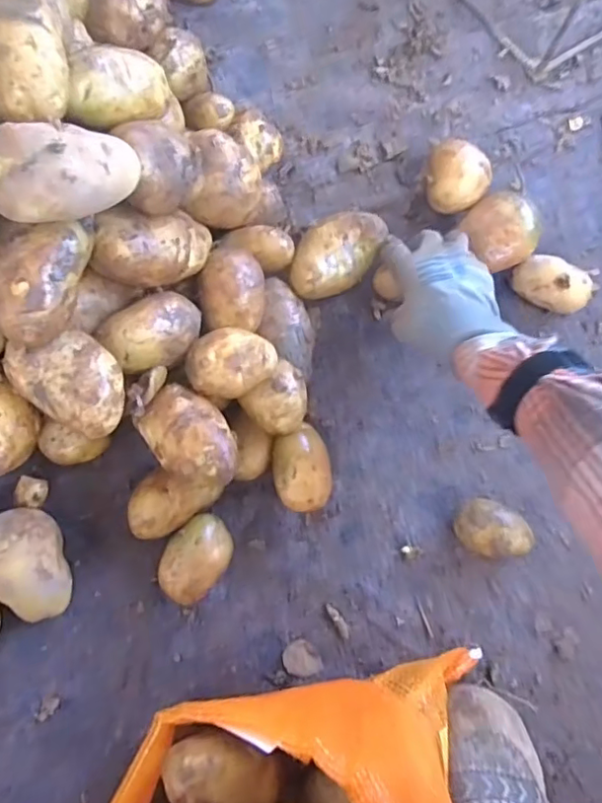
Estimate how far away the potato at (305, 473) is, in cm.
53.2
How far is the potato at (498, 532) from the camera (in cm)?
52.6
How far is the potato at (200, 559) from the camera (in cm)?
51.7
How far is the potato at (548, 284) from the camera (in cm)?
56.8
